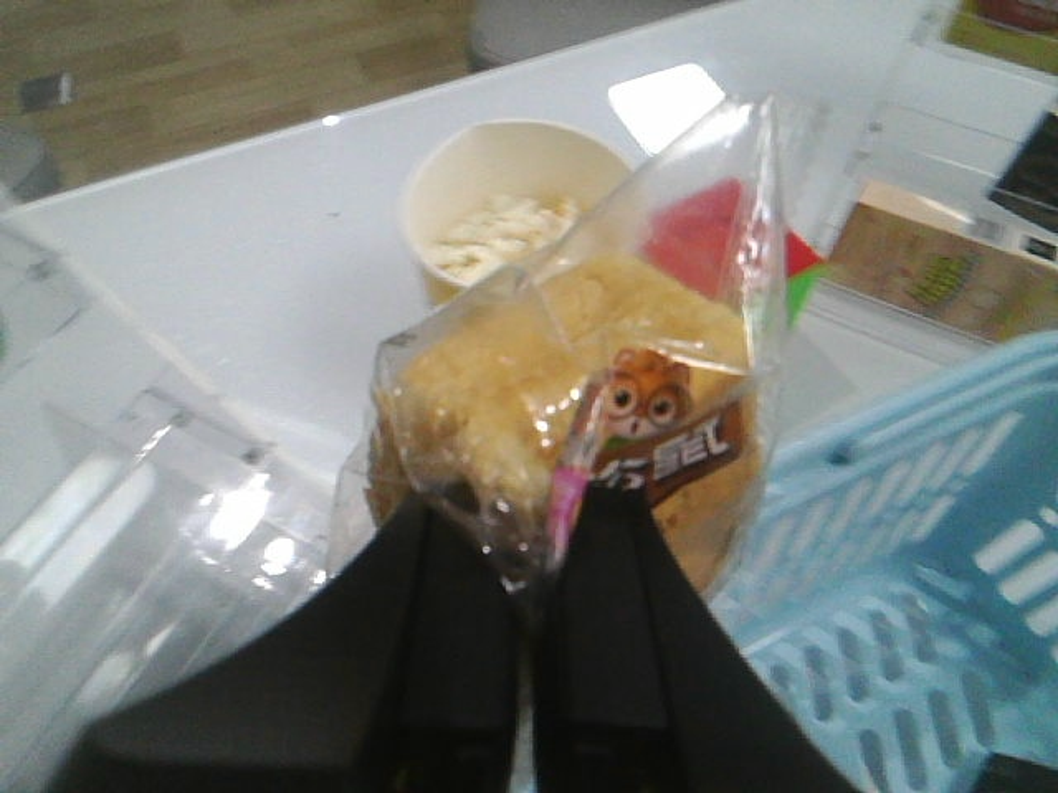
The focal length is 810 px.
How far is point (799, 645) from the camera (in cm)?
44.1
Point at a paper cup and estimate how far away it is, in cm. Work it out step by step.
Position in the image: (541, 161)
Opposite edges: (408, 244), (583, 133)
Size in pixels = sqrt((583 - 408)**2 + (244 - 133)**2) = 207 px
Physical size ~ 11.3 cm
Distance = focal length * physical size / size in pixels = 810 * 11.3 / 207 = 44.2 cm
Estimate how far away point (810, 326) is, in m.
0.572
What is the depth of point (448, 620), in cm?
8.6
